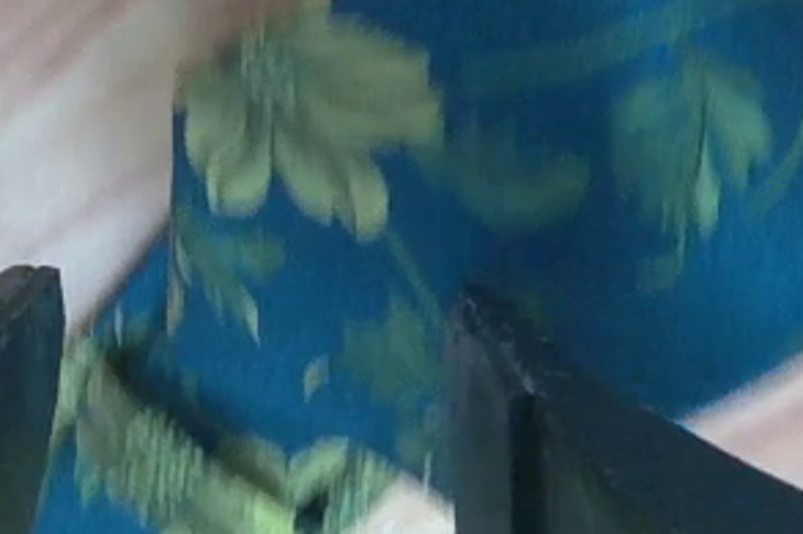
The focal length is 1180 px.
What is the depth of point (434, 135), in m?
0.140
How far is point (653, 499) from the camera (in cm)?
7.7
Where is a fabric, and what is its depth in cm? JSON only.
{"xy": [579, 113], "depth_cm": 13.0}
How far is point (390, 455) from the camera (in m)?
0.166
